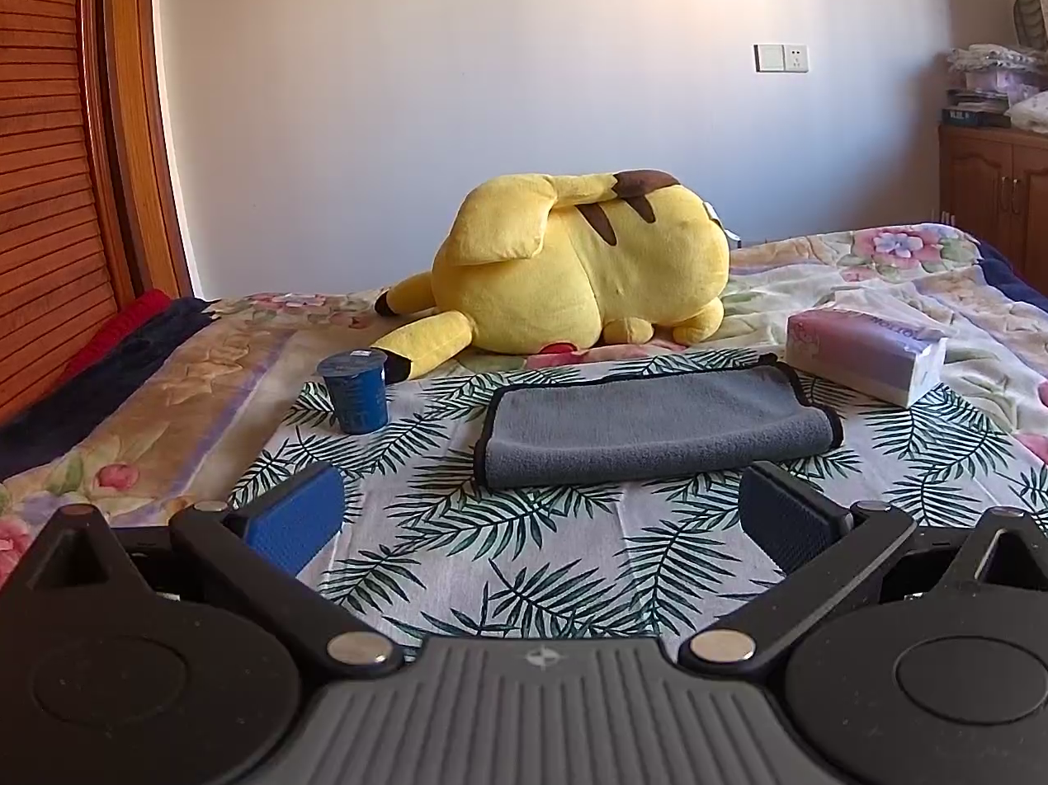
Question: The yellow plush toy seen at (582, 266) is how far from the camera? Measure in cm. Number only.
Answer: 74.2

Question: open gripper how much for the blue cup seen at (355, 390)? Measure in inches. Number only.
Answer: 2.1

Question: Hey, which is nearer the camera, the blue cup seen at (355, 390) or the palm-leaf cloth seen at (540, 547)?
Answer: palm-leaf cloth

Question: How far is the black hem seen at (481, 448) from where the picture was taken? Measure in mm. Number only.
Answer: 457

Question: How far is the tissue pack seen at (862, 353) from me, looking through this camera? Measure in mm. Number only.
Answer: 524

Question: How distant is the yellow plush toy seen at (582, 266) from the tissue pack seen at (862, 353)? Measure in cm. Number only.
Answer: 34.8

